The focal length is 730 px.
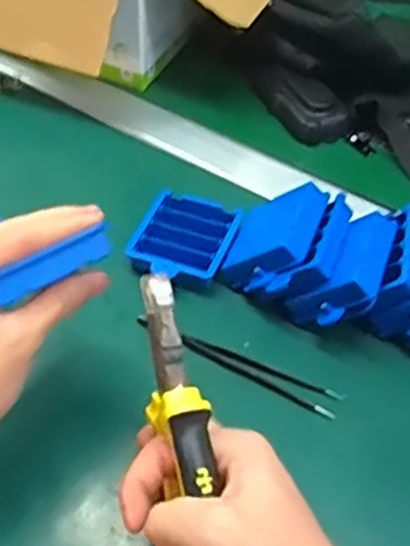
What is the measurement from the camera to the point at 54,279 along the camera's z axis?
13.97 inches

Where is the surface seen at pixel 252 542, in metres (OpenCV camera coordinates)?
(0.018, 0.105, 0.286)

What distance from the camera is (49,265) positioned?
35.2 centimetres

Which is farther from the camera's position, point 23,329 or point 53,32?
point 53,32

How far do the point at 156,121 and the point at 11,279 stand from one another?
31.2 cm

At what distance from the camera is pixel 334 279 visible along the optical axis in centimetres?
44.0

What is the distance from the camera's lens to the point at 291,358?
1.517 ft

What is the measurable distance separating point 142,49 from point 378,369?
0.33 meters

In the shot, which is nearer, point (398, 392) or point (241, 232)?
point (398, 392)

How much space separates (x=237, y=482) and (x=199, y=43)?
0.55 meters

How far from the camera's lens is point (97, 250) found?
0.36 m

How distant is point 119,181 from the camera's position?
57.4cm

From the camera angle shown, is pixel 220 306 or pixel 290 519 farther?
pixel 220 306

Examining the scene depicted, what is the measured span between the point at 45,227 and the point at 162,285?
6.5 cm

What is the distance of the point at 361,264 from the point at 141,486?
0.638ft

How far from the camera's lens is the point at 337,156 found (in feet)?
1.93

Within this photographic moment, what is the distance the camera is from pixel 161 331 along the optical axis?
337 millimetres

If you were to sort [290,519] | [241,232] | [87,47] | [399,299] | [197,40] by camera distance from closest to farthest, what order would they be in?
[290,519], [399,299], [241,232], [87,47], [197,40]

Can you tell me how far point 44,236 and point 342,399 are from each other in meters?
0.21

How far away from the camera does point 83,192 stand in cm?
56.7

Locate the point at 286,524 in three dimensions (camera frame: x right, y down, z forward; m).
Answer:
(0.034, 0.104, 0.305)

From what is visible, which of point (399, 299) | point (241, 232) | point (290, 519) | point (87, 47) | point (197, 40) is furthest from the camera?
point (197, 40)

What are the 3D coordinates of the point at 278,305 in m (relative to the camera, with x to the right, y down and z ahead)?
(0.048, 0.021, 0.480)
